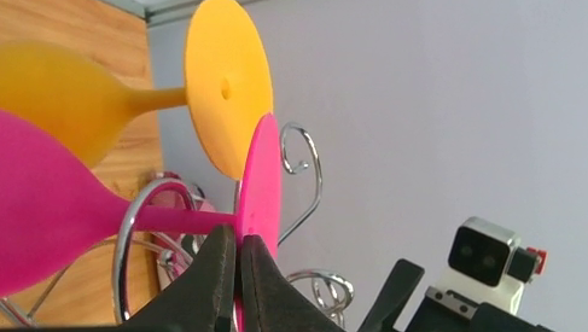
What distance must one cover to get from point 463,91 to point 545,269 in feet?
0.911

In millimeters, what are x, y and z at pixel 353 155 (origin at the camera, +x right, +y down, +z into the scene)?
(89, -16, 830)

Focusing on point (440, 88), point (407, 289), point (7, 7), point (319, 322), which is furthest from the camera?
point (440, 88)

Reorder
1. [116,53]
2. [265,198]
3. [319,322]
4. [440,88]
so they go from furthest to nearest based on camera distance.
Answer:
[440,88], [116,53], [265,198], [319,322]

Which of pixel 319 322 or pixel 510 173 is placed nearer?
pixel 319 322

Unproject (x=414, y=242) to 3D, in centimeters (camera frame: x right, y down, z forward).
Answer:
(18.0, 11.6, 81.4)

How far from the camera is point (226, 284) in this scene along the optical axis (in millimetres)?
99

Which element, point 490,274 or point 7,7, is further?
point 7,7

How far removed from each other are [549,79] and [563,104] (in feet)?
0.128

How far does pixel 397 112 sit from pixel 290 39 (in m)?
0.206

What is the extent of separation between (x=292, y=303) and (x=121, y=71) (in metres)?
0.717

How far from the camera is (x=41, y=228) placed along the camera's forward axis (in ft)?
0.468

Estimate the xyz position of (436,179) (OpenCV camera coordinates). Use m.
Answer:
(0.209, 0.020, 0.801)

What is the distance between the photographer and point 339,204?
83.9 centimetres

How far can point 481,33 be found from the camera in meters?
0.777

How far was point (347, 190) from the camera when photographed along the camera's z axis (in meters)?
0.835

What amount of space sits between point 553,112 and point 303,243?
40.8cm

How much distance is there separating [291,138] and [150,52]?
29.1 cm

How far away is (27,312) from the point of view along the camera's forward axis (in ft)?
1.661

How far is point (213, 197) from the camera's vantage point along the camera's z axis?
89.0 centimetres

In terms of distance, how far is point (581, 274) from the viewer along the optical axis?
75.7cm

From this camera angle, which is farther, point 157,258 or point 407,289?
point 157,258

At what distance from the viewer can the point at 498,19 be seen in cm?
77.0
